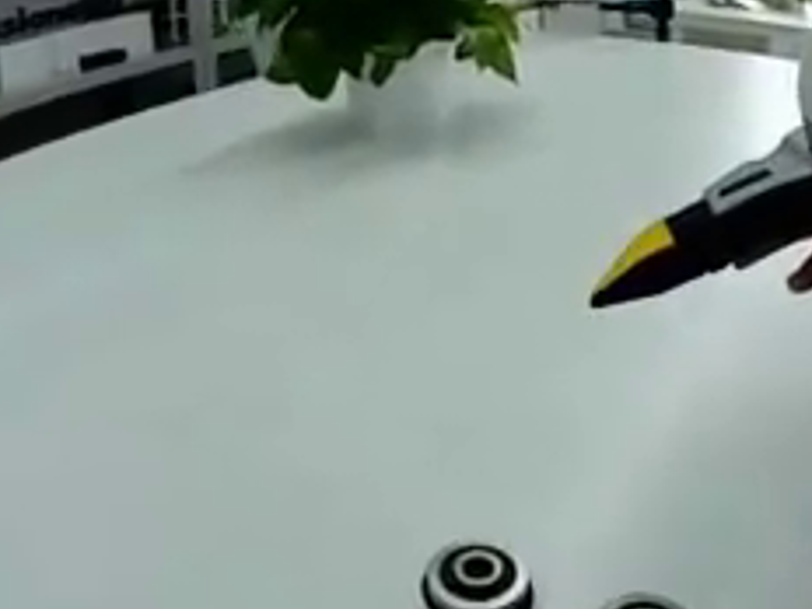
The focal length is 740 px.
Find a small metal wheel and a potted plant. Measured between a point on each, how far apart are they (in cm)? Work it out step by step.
Small metal wheel: pixel (470, 582), depth ≈ 27.9 cm
Potted plant: pixel (379, 5), depth ≈ 82.6 cm
Offset in the image plane ≈ 50.5 cm
Depth offset = 82.6 − 27.9 = 54.7 cm
Total distance = √(offset in the image plane² + depth offset²) = √(50.5² + 54.7²) = 74.4 cm
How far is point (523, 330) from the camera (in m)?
0.495
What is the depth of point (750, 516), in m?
0.336
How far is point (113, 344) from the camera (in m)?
0.477
